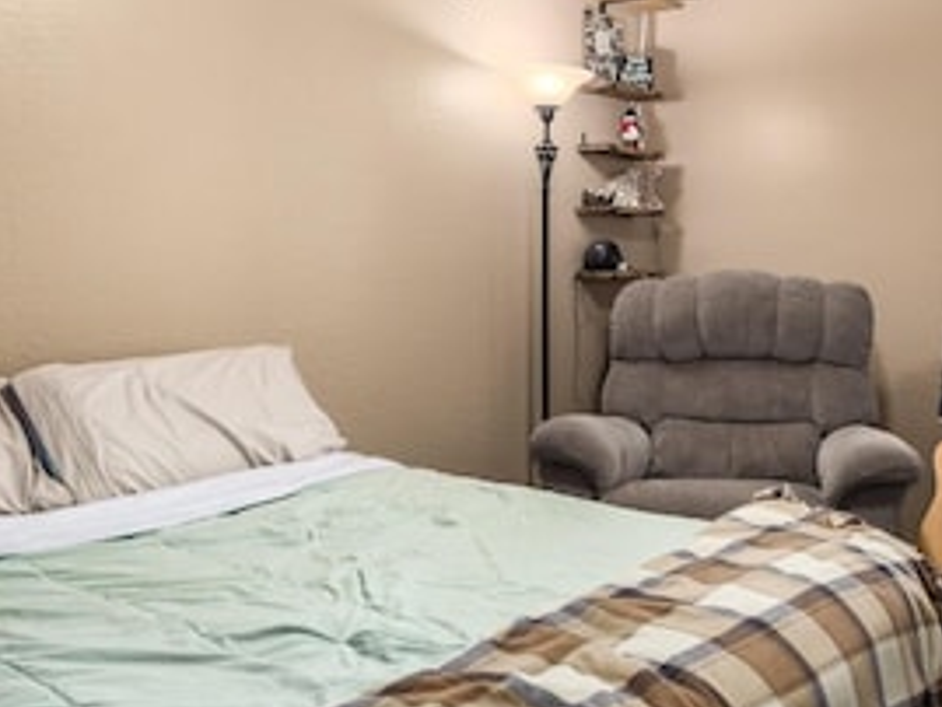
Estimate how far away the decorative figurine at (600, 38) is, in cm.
433.2
